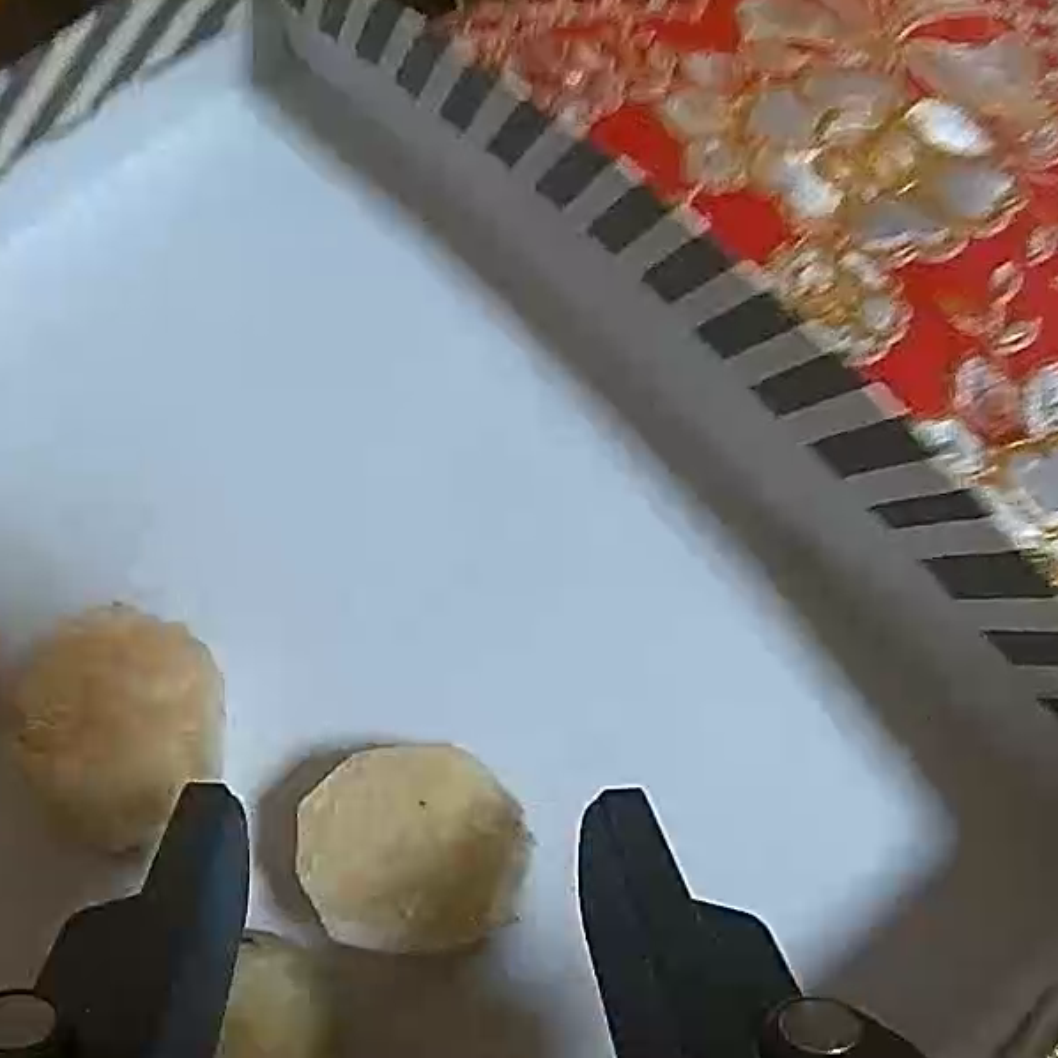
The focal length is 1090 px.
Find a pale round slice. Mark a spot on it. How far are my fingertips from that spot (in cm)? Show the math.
Where the fingertips would meet: pixel (413, 832), depth ≈ 12.9 cm
Pale round slice: pixel (407, 843), depth ≈ 13.6 cm
Forward = object depth - fingertip depth = 13.6 - 12.9 = 0.7 cm
Right of the fingertips ≈ -0.1 cm
Down from the fingertips ≈ 0.3 cm
Straight-line distance = √(forward² + right² + down²) = √(0.7² + (-0.1)² + 0.3²) = 0.8 cm
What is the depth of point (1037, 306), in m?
0.169
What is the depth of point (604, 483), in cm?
16.8
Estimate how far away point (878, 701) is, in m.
0.144
